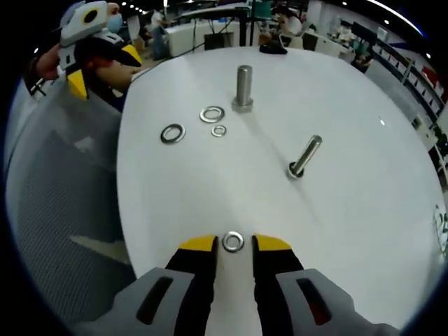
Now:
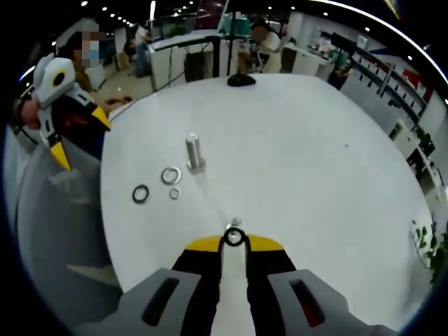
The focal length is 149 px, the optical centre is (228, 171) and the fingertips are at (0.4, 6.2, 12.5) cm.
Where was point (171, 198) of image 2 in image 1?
[213, 135]
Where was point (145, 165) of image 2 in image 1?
[178, 109]
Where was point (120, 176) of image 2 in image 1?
[145, 119]
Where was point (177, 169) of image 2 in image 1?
[219, 109]
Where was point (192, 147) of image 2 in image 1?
[243, 76]
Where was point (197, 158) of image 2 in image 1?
[245, 92]
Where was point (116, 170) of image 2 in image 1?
[141, 114]
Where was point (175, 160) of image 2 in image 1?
[216, 101]
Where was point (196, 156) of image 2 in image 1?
[245, 89]
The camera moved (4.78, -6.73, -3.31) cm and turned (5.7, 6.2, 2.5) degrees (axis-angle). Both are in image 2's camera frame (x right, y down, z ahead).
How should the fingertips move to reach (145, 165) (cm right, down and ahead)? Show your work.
Same point in image 1: (178, 109)
Lens distortion: too large to triangulate
Depth by eye ≈ 25.0 cm
Right of the camera ≈ -15.6 cm
Down from the camera ≈ -1.1 cm
From the fingertips = (right, down, depth) − fingertips = (-15.6, -1.1, 25.0) − (0.4, 6.2, 12.5) = (-16.0, -7.3, 12.5) cm
Between the fingers? no
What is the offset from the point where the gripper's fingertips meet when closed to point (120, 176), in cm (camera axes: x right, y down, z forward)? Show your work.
Same point in image 1: (145, 119)
Lens distortion: too large to triangulate
Depth by eye ≈ 23.2 cm
Right of the camera ≈ -21.0 cm
Down from the camera ≈ 0.9 cm
From the fingertips = (right, down, depth) − fingertips = (-21.0, 0.9, 23.2) − (0.4, 6.2, 12.5) = (-21.4, -5.3, 10.7) cm
Between the fingers? no
